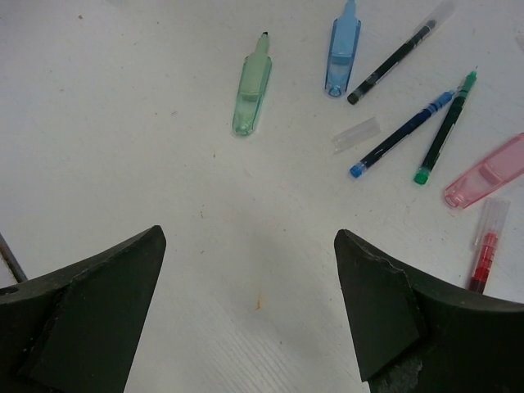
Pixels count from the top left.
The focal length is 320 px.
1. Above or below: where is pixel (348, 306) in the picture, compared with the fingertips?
In the picture, pixel (348, 306) is below the fingertips.
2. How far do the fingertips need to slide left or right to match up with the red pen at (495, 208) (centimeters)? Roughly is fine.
Should be 19 centimeters to the right.
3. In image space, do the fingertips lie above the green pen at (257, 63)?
No.
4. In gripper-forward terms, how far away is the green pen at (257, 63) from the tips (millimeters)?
About 216 millimeters.
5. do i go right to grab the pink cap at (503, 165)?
yes
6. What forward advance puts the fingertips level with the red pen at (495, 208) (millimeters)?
Close to 71 millimeters.
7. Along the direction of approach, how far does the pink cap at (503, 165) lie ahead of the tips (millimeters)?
95 millimeters from the fingertips.
